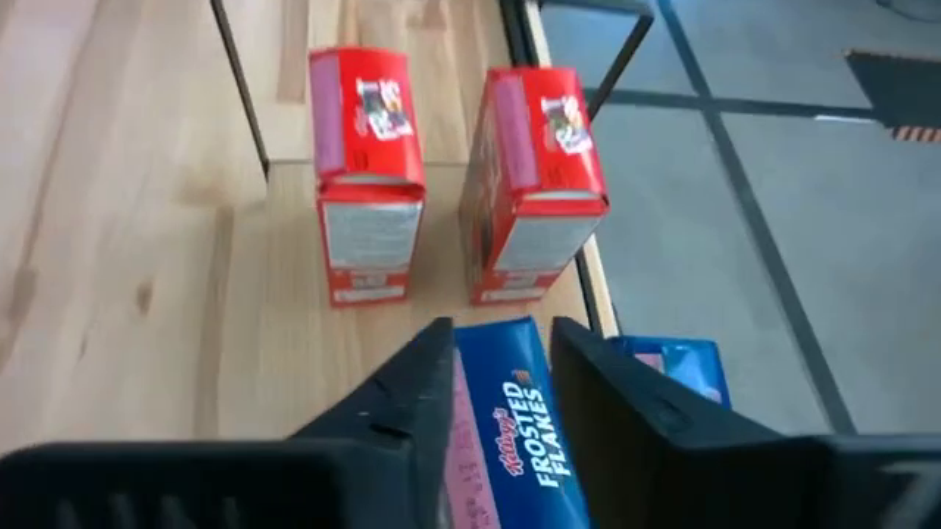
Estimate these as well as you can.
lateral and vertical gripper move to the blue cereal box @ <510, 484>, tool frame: 0.1 inches to the right / 2.0 inches down
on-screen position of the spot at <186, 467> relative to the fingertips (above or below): below
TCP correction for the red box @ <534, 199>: 0.6 inches to the right / 0.5 inches up
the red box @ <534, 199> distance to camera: 7.2 inches
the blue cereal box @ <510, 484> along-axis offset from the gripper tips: 0.3 inches
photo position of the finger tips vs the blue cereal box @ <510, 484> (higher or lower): higher
